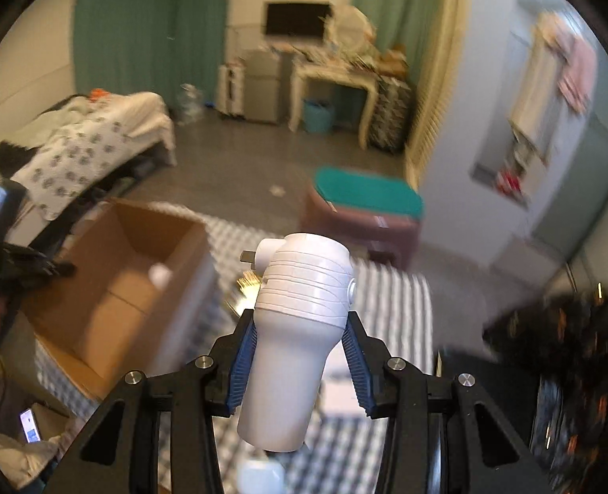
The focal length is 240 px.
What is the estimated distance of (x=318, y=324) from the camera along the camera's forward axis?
92 millimetres

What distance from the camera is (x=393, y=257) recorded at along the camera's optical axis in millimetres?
629

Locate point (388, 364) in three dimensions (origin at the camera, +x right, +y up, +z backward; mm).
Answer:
(29, -39, -72)

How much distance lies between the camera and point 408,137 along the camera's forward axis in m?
2.041

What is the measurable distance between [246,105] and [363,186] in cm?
226.9

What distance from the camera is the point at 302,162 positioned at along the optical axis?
1.760 meters

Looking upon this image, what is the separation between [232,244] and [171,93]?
3736mm

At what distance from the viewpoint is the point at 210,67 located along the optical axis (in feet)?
7.970

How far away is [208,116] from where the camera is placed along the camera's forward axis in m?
2.529

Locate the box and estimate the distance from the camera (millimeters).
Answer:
(114, 288), 295 millimeters

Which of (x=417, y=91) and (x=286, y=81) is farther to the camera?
(x=286, y=81)

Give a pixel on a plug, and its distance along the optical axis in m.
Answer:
(297, 328), 0.091 m

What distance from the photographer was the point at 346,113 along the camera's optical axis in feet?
7.555

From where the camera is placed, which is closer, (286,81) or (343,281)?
(343,281)

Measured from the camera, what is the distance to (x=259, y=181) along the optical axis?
151.5cm

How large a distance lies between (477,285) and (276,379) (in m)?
1.371

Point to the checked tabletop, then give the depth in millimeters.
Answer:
(388, 304), 336 millimeters

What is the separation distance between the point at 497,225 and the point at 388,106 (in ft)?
4.546

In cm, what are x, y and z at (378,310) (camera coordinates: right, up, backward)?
(10.6, -8.9, -32.7)

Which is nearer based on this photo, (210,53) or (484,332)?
(484,332)
